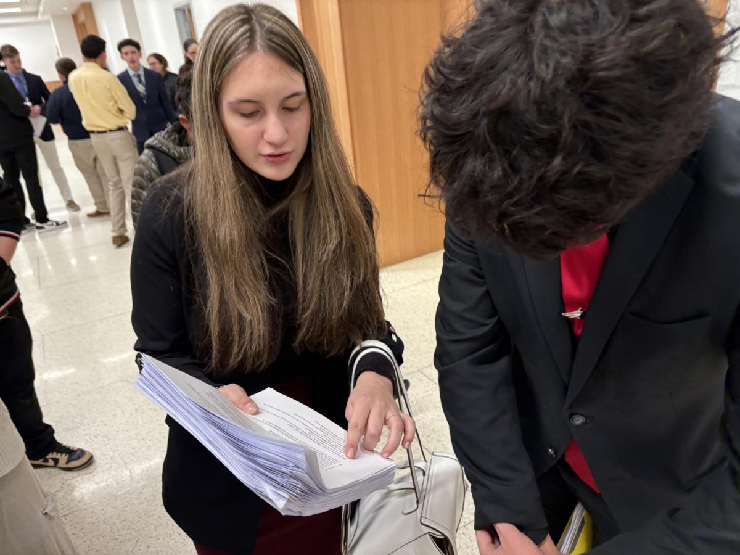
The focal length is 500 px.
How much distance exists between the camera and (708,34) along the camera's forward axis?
0.49 meters

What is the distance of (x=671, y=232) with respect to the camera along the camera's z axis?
0.62m

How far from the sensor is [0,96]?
4680 millimetres

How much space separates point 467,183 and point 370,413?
540mm

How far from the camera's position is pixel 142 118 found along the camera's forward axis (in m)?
5.46

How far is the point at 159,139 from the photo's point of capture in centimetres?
221

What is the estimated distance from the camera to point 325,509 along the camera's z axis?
779 millimetres

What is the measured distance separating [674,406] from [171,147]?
83.7 inches

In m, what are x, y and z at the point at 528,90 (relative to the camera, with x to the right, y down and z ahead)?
(0.15, -0.17, 0.46)

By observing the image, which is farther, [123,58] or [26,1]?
[26,1]

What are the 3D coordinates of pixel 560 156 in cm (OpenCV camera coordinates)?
(18, -11, 47)

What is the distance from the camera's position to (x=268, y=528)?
1.12 m

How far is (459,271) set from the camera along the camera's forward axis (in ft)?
2.69

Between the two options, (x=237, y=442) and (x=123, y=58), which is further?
(x=123, y=58)

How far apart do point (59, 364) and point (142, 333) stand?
90.3 inches

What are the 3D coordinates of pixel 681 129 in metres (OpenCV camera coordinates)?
(0.30, -0.14, 0.49)

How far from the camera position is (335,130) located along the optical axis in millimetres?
1101

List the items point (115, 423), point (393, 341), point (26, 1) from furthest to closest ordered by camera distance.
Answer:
point (26, 1)
point (115, 423)
point (393, 341)

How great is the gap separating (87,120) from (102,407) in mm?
3398

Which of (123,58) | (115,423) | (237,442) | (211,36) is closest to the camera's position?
(237,442)

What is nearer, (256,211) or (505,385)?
(505,385)

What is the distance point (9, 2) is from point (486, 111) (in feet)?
63.0

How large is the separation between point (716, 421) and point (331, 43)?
3006mm
